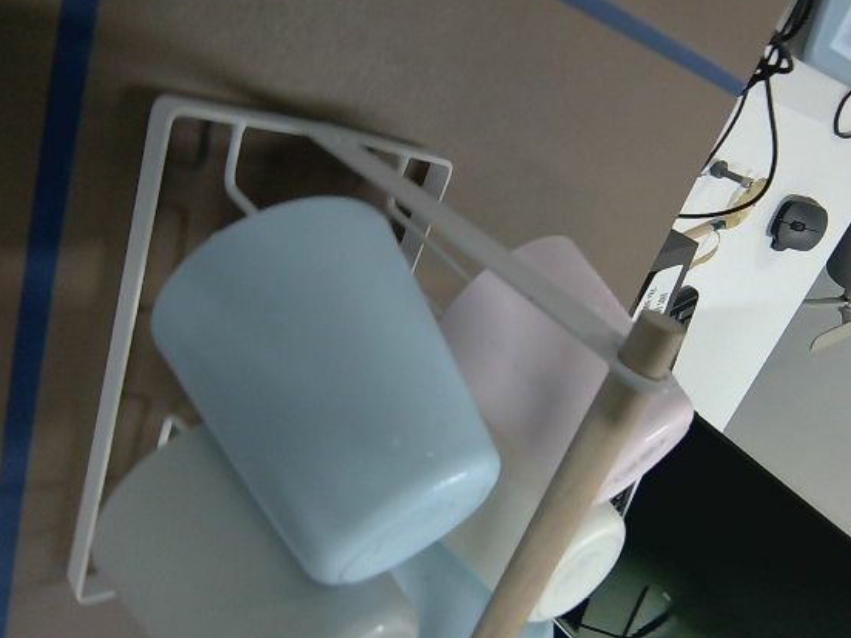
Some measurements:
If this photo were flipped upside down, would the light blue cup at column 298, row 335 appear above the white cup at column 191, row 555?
No

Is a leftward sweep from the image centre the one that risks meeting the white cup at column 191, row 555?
Yes

